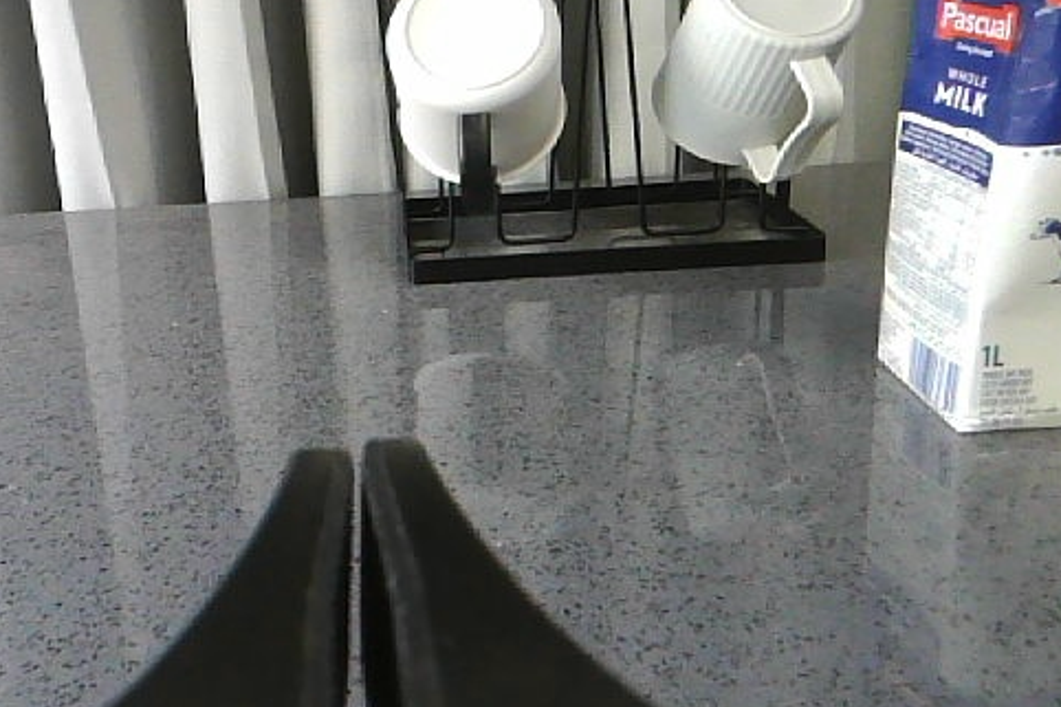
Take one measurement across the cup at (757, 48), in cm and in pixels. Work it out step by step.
Physical span ≈ 8.2 cm
Endpoints: (686, 18), (839, 84)
Apparent span = √((839 - 686)² + (84 - 18)²) = 167 px
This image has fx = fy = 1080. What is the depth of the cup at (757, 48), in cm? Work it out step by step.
Distance = focal length · physical span / apparent span = 1080 · 8.2 / 167 = 53.0 cm
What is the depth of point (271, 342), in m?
0.531
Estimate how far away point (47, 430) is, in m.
0.458
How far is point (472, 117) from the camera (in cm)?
53.2
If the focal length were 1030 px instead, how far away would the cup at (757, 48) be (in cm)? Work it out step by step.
Distance = focal length · physical span / apparent span = 1030 · 8.2 / 167 = 50.6 cm
